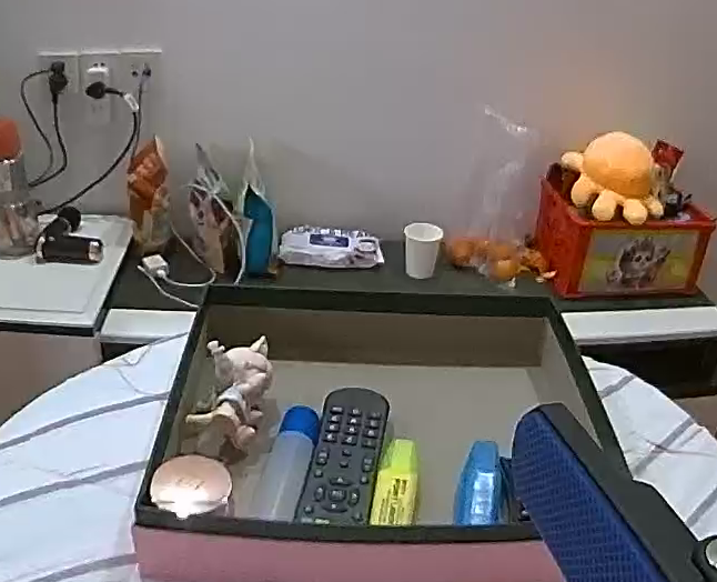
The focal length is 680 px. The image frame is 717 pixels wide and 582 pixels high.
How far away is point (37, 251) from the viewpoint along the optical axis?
115.8 cm

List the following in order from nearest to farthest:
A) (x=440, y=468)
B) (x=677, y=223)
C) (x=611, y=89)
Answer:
(x=440, y=468)
(x=677, y=223)
(x=611, y=89)

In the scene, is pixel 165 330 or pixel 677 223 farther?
pixel 677 223

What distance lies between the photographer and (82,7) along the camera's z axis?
3.673 feet

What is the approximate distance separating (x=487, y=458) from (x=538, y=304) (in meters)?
0.156

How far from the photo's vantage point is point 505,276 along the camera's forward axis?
1.287m

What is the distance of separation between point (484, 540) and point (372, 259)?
38.58 inches

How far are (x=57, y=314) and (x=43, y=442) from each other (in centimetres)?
66.5

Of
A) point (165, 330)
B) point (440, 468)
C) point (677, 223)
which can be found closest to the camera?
point (440, 468)

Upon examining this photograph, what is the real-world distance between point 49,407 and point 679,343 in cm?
110.6

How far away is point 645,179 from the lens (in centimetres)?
118.6

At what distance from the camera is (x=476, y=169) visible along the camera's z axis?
131.1cm

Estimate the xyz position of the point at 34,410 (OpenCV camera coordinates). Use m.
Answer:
(-0.233, 0.093, 0.459)

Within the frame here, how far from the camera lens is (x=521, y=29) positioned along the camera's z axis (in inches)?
48.06

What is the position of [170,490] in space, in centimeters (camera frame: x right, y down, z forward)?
(-9.6, 10.8, 34.5)

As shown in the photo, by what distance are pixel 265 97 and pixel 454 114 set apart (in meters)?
0.366

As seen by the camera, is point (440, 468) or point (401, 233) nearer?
point (440, 468)

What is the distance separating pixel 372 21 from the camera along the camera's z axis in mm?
1188

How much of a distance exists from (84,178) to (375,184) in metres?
0.581

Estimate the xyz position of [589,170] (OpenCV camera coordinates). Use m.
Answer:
(0.443, -0.213, 1.229)

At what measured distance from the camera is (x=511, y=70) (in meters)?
1.256

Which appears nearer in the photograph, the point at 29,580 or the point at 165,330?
the point at 29,580

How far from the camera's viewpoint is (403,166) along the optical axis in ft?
4.353
